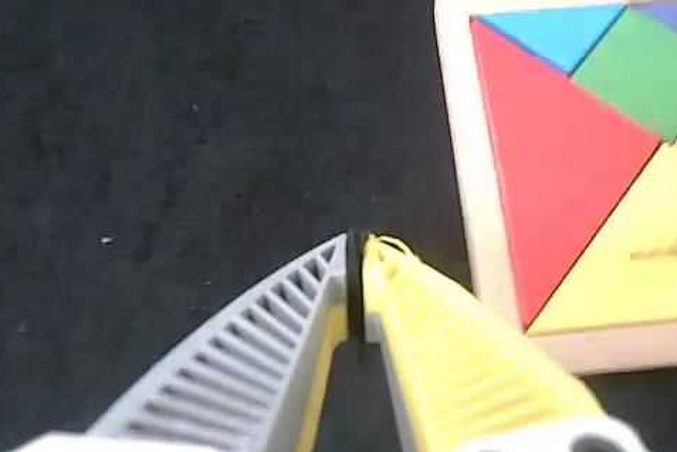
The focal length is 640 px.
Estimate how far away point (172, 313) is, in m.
0.18
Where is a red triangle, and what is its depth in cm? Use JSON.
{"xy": [568, 154], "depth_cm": 18.9}
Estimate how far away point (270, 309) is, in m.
0.11
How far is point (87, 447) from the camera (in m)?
0.07
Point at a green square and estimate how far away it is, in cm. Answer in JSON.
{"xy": [647, 70], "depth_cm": 20.1}
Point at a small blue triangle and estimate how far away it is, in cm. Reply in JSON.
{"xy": [559, 34], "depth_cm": 20.6}
